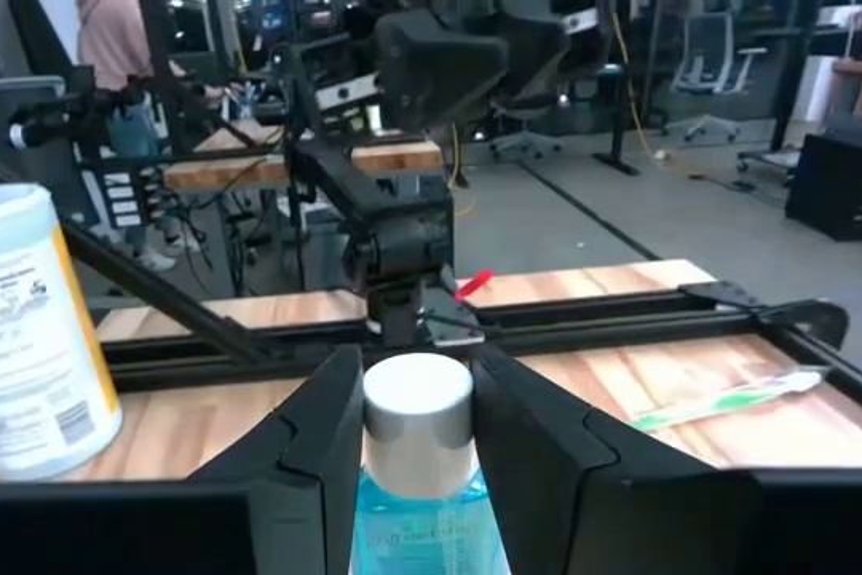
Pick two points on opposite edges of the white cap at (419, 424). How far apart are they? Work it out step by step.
Real span: about 2.9 cm
Edges: (418, 353), (421, 497)
Span in pixels = sqrt((421 - 418)^2 + (497 - 353)^2) = 144 px
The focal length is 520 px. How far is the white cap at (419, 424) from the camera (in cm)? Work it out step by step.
Depth = focal length * real span / span in pixels = 520 * 2.9 / 144 = 10.5 cm
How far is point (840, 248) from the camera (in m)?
2.48
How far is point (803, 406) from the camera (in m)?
0.42
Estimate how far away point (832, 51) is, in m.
3.19
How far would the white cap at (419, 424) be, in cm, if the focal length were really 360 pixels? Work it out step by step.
Depth = focal length * real span / span in pixels = 360 * 2.9 / 144 = 7.2 cm
